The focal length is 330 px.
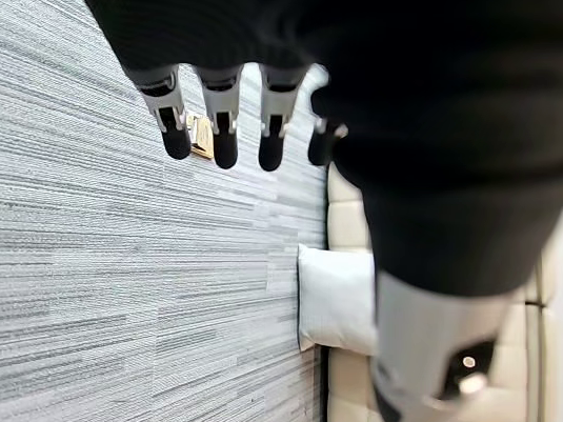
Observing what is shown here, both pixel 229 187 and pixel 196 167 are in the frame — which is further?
pixel 229 187

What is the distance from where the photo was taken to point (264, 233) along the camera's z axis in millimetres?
1158

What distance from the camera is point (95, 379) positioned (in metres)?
0.675

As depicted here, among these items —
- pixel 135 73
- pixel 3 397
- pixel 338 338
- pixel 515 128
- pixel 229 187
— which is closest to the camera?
pixel 515 128

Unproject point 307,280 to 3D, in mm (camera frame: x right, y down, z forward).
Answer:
(100, 266, 1288)

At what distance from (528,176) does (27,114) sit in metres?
0.743

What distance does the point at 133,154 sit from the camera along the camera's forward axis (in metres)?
0.756

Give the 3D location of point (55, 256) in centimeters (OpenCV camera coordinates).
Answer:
(-42.2, 8.4, 62.2)

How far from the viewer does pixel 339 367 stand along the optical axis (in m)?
1.358

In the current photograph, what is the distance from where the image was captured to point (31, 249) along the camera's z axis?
590 millimetres

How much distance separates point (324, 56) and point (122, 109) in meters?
0.781

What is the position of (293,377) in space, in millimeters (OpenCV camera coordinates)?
(42, 626, 1268)

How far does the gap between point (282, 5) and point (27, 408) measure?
777mm

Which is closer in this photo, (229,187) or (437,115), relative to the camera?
(437,115)

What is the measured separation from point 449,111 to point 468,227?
0.022 metres

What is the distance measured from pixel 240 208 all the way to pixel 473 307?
100.4 centimetres

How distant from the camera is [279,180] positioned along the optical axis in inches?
48.75

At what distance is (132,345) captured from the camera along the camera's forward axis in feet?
2.436

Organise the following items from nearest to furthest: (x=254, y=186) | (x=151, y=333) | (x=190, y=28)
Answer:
1. (x=190, y=28)
2. (x=151, y=333)
3. (x=254, y=186)

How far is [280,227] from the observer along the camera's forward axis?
1.241m

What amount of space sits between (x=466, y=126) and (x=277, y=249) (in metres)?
1.168

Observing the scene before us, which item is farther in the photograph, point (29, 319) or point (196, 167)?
point (196, 167)

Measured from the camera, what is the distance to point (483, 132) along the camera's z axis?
6.2 centimetres
